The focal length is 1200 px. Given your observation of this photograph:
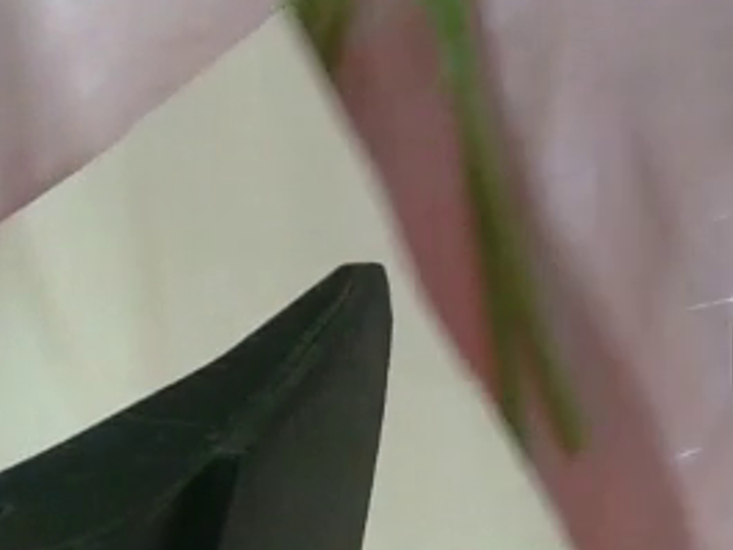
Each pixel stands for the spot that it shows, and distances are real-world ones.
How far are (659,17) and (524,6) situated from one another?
0.031 metres

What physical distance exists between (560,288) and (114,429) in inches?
6.84

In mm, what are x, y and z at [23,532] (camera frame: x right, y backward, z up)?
(-19, -75, -14)

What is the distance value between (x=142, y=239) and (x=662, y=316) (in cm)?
13.5

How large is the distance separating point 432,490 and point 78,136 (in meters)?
0.127

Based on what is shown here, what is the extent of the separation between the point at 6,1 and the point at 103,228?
0.064 metres

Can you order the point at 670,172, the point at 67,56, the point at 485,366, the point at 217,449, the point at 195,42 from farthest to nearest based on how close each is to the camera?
the point at 67,56, the point at 195,42, the point at 485,366, the point at 670,172, the point at 217,449

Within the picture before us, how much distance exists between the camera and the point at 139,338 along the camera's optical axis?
0.321 meters

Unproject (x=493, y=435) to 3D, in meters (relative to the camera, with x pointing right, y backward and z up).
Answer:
(0.030, -0.277, -0.036)

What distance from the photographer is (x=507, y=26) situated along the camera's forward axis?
257 millimetres

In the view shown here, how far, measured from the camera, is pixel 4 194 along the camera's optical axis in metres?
0.334

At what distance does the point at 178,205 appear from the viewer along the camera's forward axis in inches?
12.13

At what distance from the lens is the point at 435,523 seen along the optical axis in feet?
0.947

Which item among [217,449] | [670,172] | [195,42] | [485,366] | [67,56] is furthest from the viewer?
[67,56]

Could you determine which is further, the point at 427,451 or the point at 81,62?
the point at 81,62

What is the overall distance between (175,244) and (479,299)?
0.271 ft

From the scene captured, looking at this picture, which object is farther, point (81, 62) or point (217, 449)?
point (81, 62)

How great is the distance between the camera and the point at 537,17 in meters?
0.254

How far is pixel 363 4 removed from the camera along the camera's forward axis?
0.893 ft

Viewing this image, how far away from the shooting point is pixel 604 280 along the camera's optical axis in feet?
0.845

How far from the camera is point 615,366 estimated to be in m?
0.260

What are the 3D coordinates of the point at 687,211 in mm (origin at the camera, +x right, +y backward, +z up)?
(68, -246, 13)

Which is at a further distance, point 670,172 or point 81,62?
point 81,62
